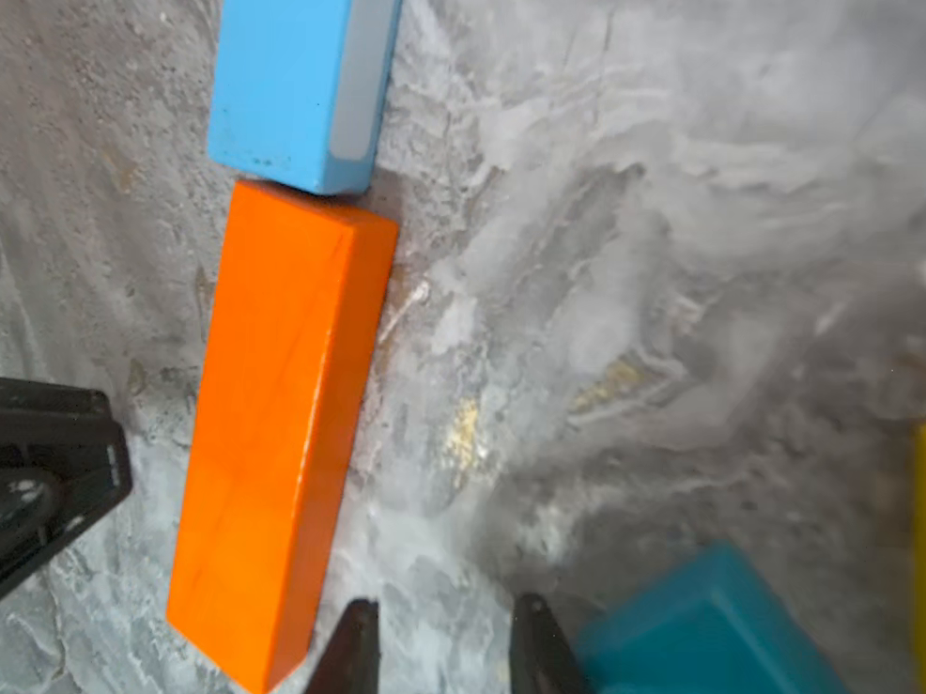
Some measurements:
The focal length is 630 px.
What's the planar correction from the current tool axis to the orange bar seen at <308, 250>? left: 2.4 cm; up: 4.5 cm
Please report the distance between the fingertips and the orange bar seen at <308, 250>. roughly 6.0 cm
